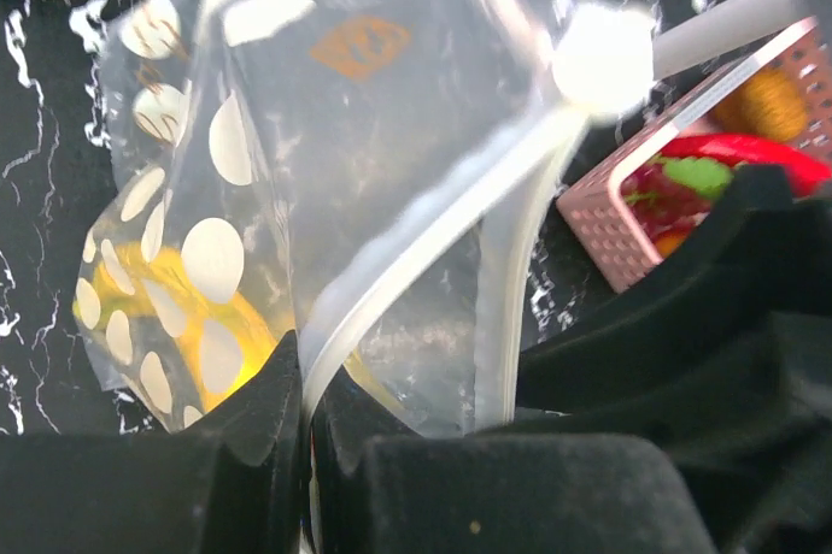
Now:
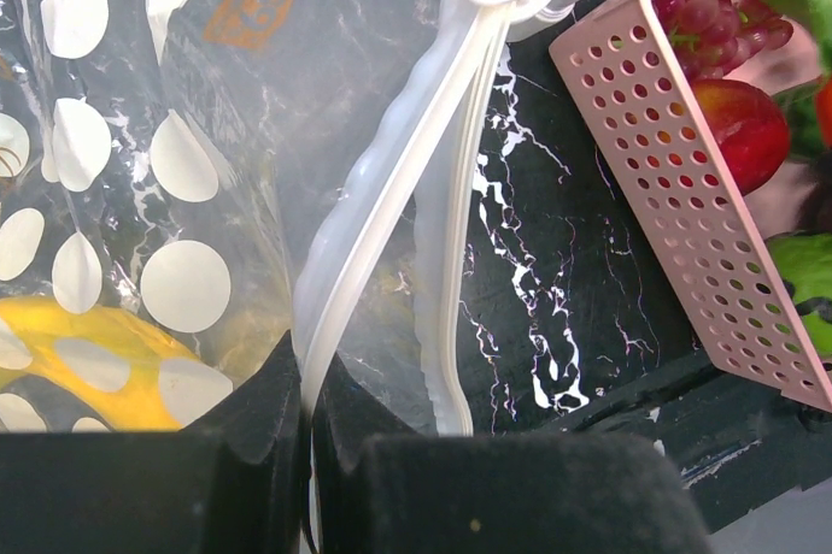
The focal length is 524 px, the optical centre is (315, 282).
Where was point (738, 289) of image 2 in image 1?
hidden
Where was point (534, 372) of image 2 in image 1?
hidden
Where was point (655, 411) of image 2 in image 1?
hidden
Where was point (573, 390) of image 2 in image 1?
hidden
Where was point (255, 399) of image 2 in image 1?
on the gripper
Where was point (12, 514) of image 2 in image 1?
on the gripper
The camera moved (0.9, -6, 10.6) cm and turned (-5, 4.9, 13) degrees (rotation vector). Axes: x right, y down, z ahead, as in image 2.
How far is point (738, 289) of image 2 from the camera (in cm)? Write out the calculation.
Match in image 1: hidden, so can't triangulate
Estimated depth ≈ 30.7 cm
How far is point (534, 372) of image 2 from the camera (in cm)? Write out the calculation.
Match in image 1: hidden, so can't triangulate
Estimated depth ≈ 35.0 cm
